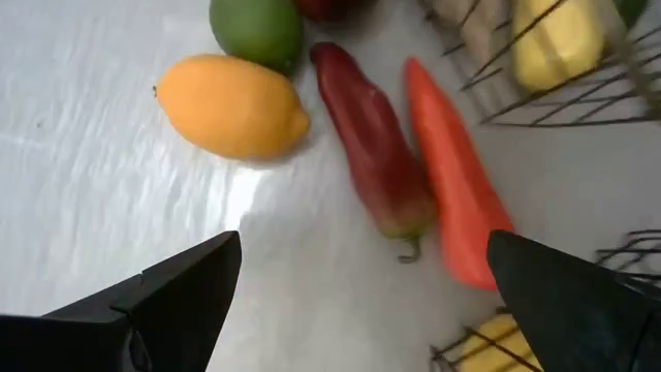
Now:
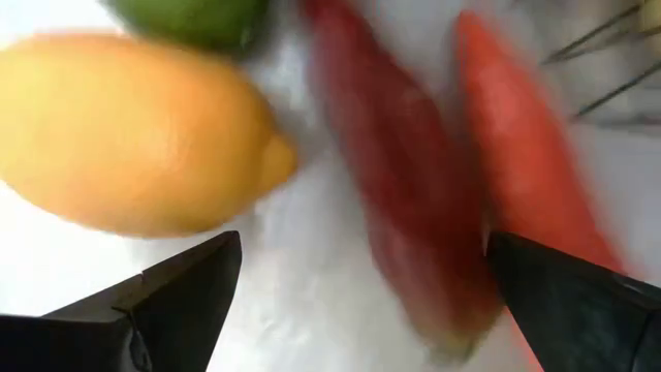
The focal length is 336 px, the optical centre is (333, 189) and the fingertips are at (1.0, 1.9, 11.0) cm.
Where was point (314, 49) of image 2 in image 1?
[322, 74]
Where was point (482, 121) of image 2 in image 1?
[418, 116]
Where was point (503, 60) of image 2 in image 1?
[431, 84]
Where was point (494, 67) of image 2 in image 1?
[425, 87]
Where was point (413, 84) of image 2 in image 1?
[376, 89]
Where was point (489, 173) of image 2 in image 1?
[422, 145]
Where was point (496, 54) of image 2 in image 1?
[427, 80]
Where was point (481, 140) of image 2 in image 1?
[418, 126]
